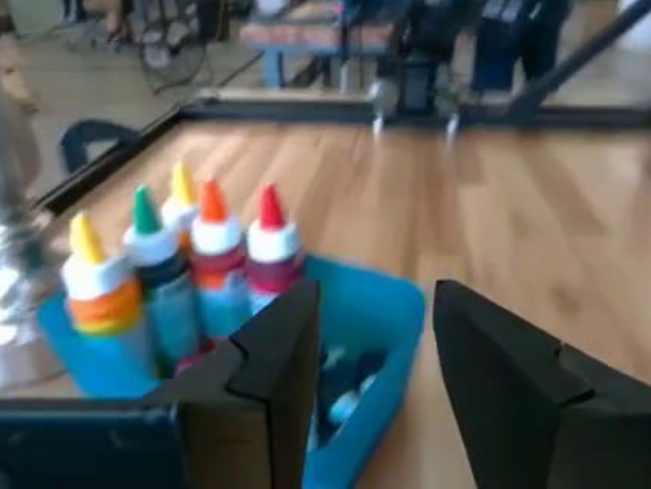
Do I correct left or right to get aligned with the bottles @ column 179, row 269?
left
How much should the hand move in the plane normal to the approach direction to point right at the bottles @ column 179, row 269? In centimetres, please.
left: 10.4cm, down: 7.1cm
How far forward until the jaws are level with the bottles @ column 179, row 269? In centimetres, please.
16.2cm
